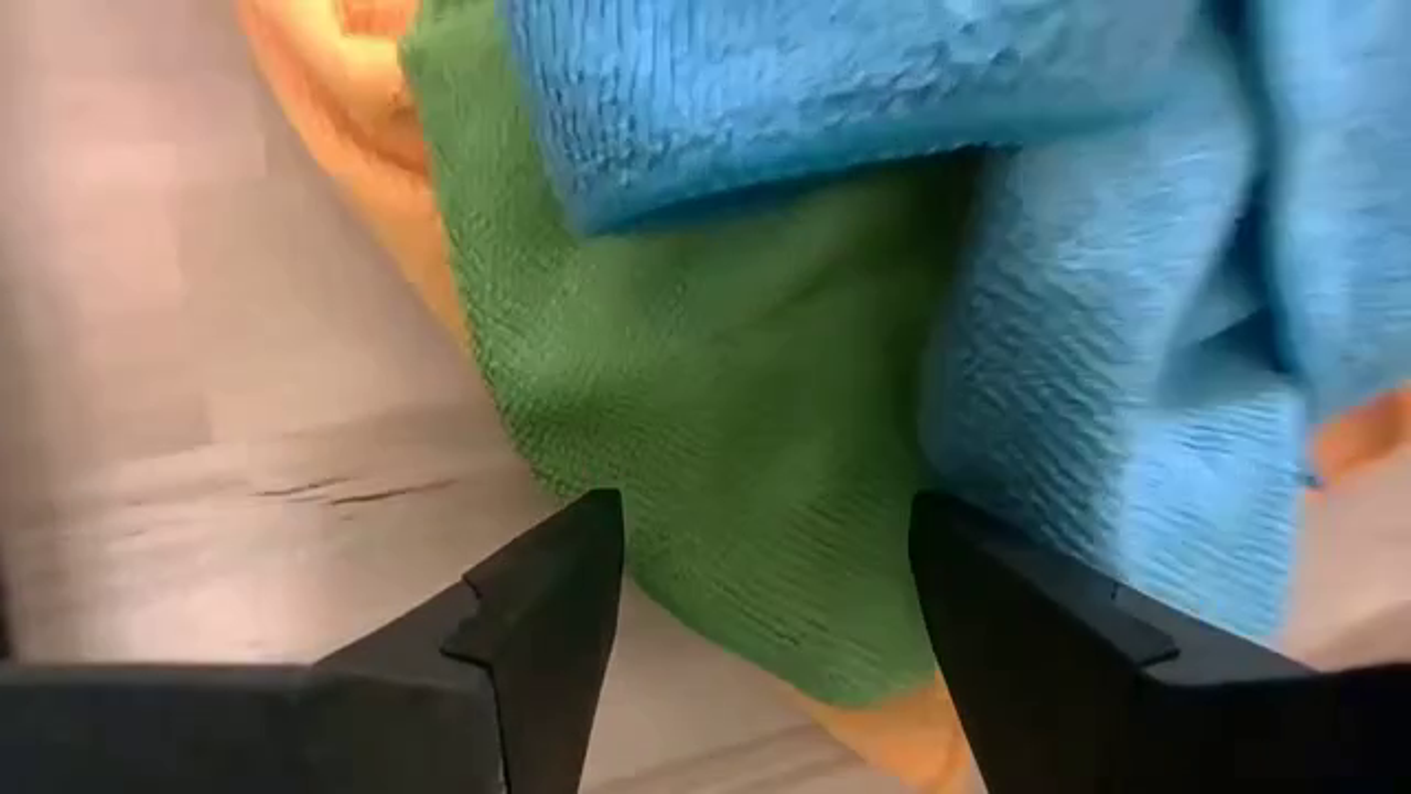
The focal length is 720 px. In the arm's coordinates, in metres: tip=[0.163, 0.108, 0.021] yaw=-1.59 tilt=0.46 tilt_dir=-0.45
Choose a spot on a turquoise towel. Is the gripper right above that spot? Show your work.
Turquoise towel: at (927, 111)
Where the gripper would land: (776, 527)
Gap right in the image ≈ 0.004 m
Gap up in the image ≈ 0.046 m
Image right, in the arm's axes = (cos(yaw), sin(yaw)) = (cos(-1.59), sin(-1.59)) = (-0.019, -1.000)
Image up, in the arm's axes = (-sin(yaw), cos(yaw)) = (1.000, -0.019)
Move = gap right × image right + gap up × image up = 0.004 × (-0.019, -1.000) + 0.046 × (1.000, -0.019) = (0.046, -0.005) m
New position = tip + move = (0.163, 0.108) + (0.046, -0.005) = (0.209, 0.103) m
Distance to move = √(0.046² + (-0.005)²) = 0.046 m
Lined up (within 0.02 m)? 0.046 ≥ 0.02, so no
